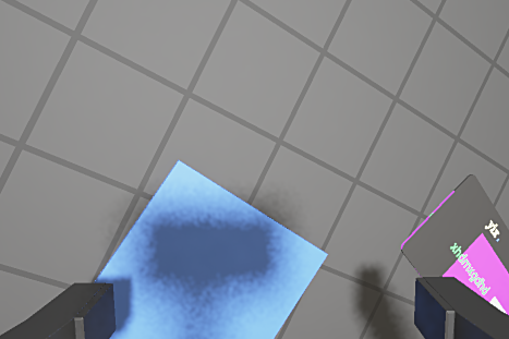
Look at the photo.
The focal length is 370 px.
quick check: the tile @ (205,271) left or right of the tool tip Should be left.
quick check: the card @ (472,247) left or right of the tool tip Should be right.
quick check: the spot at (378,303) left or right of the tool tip Should be right.
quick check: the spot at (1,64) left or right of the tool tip Should be left.
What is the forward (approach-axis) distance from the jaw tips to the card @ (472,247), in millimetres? Looks like 75mm.
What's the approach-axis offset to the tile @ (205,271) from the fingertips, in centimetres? About 3.3cm.
